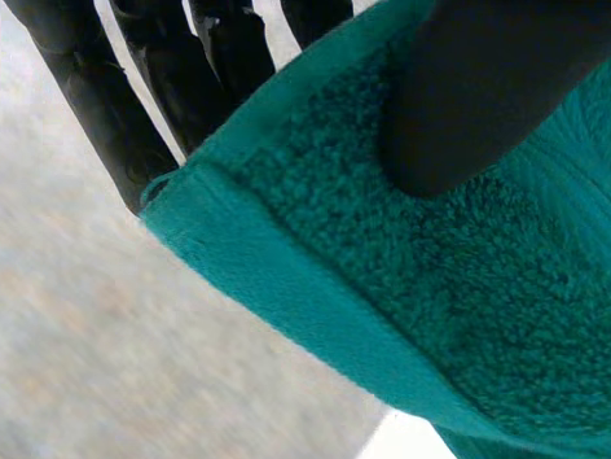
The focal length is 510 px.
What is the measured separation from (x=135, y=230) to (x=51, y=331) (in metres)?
0.167

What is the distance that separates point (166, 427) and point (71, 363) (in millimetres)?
148

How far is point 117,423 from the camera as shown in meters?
0.659

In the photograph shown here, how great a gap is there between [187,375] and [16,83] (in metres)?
0.458

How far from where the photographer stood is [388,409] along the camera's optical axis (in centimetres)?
75.8

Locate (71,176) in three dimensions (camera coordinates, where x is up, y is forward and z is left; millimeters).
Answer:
(71, 674, 316)

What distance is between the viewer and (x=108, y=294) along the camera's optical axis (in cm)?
67.1

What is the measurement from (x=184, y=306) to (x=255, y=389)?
0.152 m

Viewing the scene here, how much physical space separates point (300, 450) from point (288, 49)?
588mm

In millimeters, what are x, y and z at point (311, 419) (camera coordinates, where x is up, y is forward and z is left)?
(-267, 725, -8)

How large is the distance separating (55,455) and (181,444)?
0.156 meters

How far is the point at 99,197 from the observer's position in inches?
26.81

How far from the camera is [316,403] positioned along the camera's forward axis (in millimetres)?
729

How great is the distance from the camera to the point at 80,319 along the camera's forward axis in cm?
65.9

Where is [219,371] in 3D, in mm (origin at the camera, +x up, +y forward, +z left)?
(-194, 699, 118)

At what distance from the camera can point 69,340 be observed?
0.653 meters

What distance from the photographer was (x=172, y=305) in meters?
0.691

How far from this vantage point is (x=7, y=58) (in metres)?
0.668
